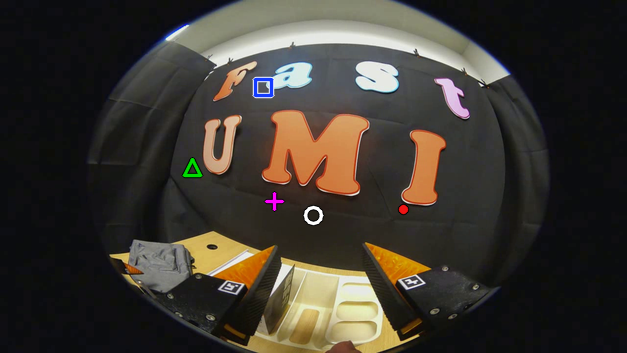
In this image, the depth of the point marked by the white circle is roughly 21.6 inches.
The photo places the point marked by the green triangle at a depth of 27.1 inches.
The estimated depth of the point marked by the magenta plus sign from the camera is 22.7 inches.
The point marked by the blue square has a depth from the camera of 22.3 inches.
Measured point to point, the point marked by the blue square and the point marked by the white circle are 26.1 inches apart.
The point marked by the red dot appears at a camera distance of 18.5 inches.
